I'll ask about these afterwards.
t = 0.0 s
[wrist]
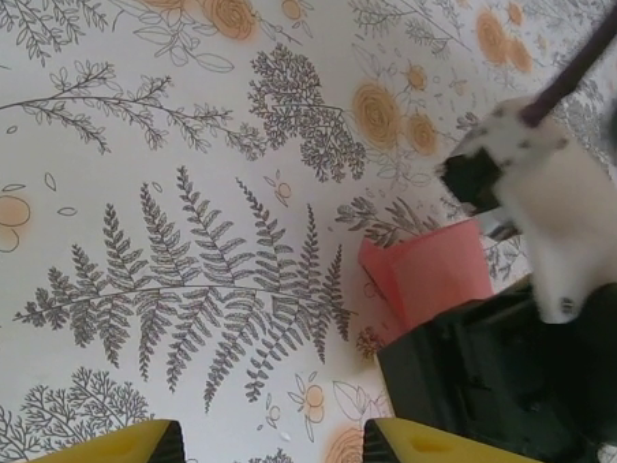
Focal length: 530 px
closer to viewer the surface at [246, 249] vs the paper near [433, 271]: the surface at [246, 249]
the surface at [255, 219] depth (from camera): 25 centimetres
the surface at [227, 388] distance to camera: 22 centimetres
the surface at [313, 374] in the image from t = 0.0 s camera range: 25 centimetres
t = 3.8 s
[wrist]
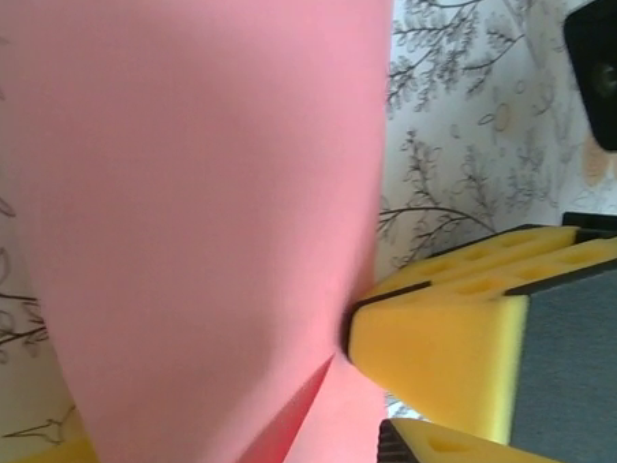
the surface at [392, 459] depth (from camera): 8 centimetres
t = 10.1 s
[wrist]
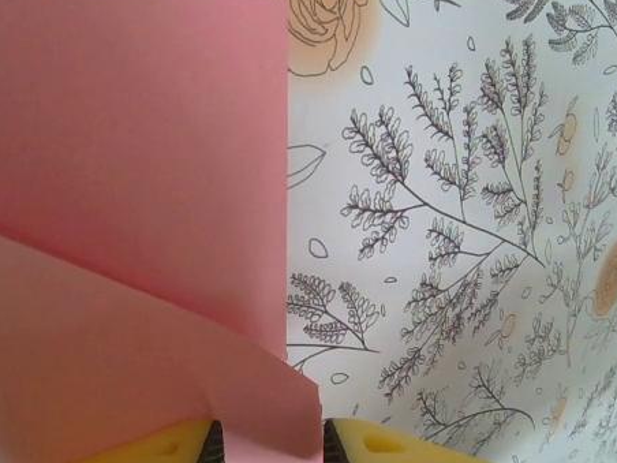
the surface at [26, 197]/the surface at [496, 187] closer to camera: the surface at [26, 197]
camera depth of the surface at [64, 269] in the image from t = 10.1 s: 7 centimetres
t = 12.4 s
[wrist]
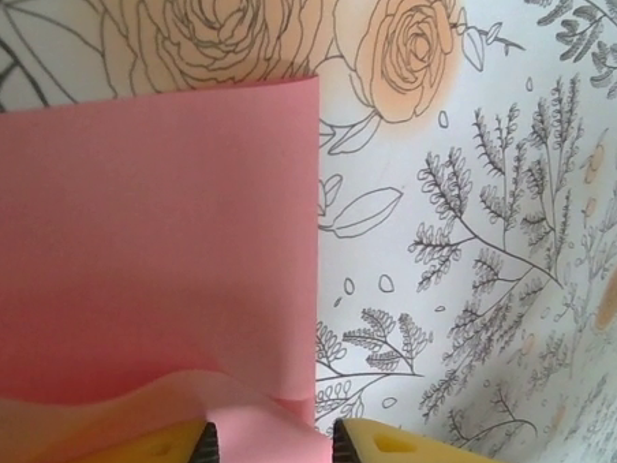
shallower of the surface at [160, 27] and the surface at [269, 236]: the surface at [160, 27]
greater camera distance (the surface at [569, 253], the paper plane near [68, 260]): the surface at [569, 253]
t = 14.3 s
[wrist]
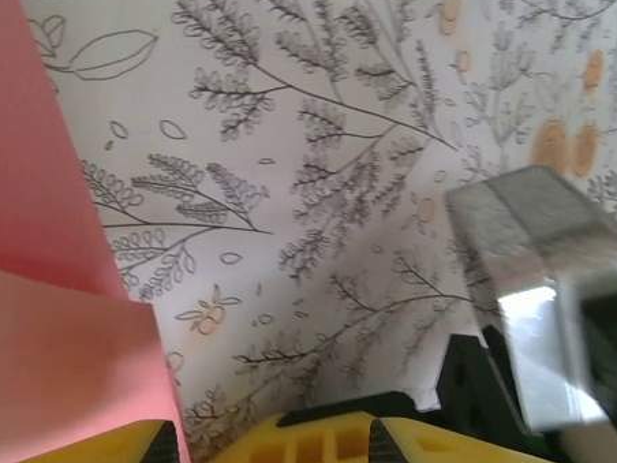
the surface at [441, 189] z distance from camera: 20 centimetres
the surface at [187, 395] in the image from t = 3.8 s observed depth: 10 centimetres
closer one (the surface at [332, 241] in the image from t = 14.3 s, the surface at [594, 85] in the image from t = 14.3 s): the surface at [332, 241] in the image from t = 14.3 s
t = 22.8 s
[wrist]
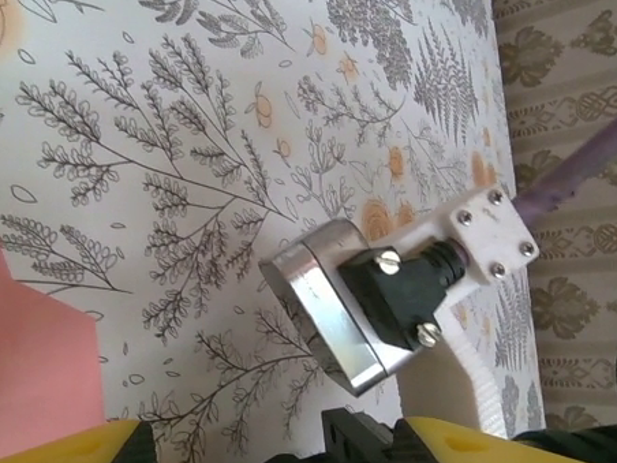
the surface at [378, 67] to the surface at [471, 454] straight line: 28 centimetres
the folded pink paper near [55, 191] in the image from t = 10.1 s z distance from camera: 7 centimetres
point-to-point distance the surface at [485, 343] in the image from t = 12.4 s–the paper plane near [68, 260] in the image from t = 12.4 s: 14 centimetres
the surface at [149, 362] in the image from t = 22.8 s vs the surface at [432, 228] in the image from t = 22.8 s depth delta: 3 centimetres
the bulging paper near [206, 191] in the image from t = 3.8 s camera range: 10 centimetres
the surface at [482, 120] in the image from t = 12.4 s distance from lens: 13 centimetres
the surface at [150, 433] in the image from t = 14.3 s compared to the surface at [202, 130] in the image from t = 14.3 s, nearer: the surface at [150, 433] in the image from t = 14.3 s
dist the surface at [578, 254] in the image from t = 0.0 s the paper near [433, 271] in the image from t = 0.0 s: 10 centimetres
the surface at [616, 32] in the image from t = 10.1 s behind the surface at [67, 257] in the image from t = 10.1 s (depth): 12 centimetres
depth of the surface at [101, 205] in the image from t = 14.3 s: 11 centimetres
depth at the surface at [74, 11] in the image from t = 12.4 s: 6 centimetres
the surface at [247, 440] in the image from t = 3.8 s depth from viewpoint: 11 centimetres
